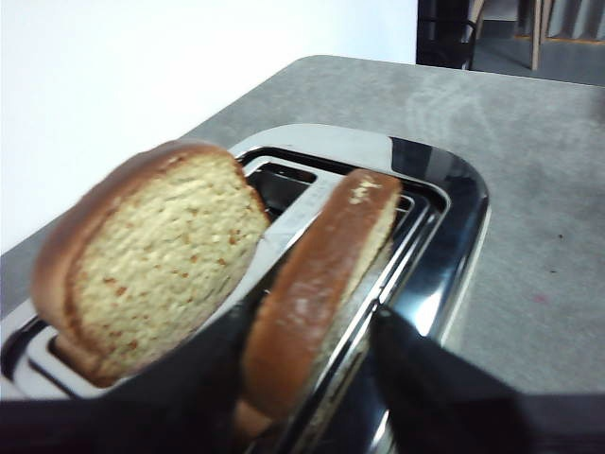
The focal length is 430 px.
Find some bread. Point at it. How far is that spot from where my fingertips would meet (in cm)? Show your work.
Where the fingertips would meet: at (309, 313), depth ≈ 13.3 cm
Bread: at (142, 260), depth ≈ 16.7 cm
Ahead = object depth - fingertip depth = 16.7 - 13.3 = 3.4 cm
Right of the fingertips ≈ -6.5 cm
Down from the fingertips ≈ -1.4 cm
Distance = √(ahead² + right² + down²) = √(3.4² + (-6.5)² + (-1.4)²) = 7.5 cm
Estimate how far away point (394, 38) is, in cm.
129.7
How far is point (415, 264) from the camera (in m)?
0.173
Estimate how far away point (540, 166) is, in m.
0.518
